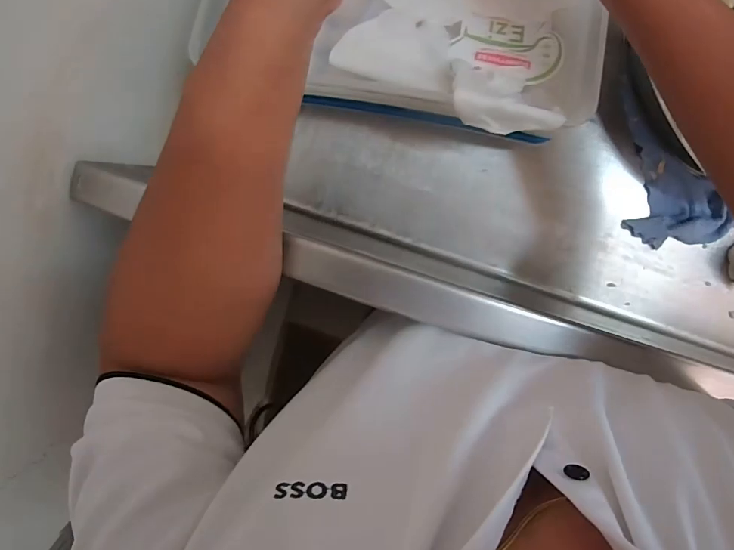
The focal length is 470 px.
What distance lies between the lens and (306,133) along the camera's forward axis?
419 mm

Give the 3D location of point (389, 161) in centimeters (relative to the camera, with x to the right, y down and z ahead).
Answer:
(2.0, -10.4, 42.0)

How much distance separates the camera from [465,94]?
0.917 ft

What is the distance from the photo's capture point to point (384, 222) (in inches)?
17.16

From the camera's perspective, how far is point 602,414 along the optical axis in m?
0.197

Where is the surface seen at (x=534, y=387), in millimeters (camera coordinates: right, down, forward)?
(87, 60, 229)

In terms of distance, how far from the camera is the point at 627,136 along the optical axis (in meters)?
0.397

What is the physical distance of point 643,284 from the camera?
0.424 m

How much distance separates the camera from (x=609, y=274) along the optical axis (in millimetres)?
429

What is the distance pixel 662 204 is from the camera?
40.1 centimetres

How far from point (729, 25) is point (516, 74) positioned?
0.544 ft

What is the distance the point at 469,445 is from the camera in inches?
7.58

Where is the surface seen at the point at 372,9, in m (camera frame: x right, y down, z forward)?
(-0.003, -0.200, 0.312)
